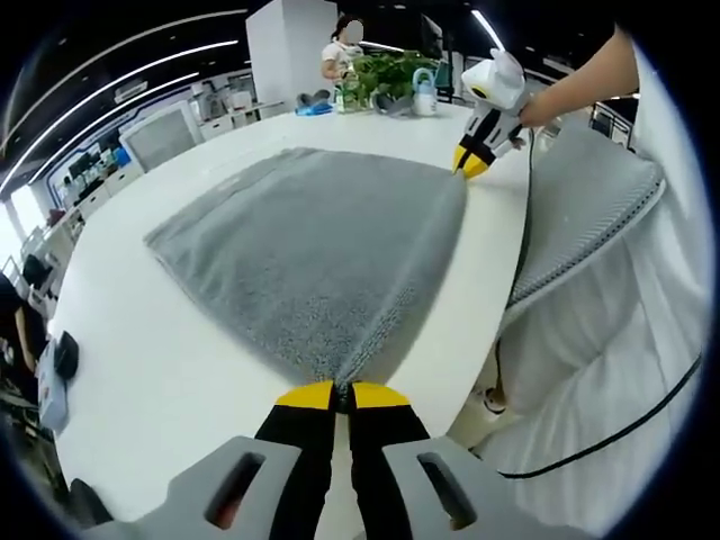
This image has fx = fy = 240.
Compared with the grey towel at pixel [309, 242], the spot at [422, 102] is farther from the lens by 509 millimeters.
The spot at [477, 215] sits 239 millimeters from the camera.
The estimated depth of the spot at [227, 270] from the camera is 181 millimeters.
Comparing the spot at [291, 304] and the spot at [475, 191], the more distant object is the spot at [475, 191].
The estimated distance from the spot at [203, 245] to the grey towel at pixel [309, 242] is 114 millimeters.
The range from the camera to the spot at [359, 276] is 171 millimeters.
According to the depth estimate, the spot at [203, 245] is 206 millimeters from the camera.
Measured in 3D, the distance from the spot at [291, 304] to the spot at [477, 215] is 220 millimeters.
